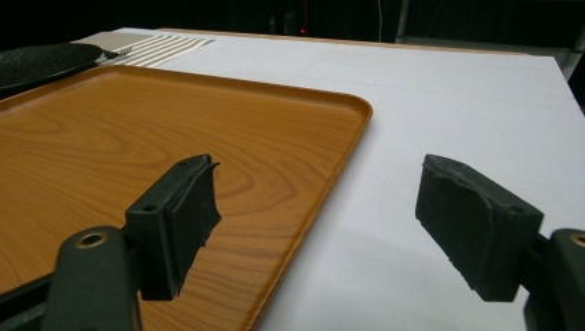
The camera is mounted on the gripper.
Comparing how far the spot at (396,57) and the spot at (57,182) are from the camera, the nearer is the spot at (57,182).
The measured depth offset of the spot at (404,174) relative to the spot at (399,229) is 0.04m.
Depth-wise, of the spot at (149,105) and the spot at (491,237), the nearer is the spot at (491,237).
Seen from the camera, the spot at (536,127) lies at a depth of 0.26m.
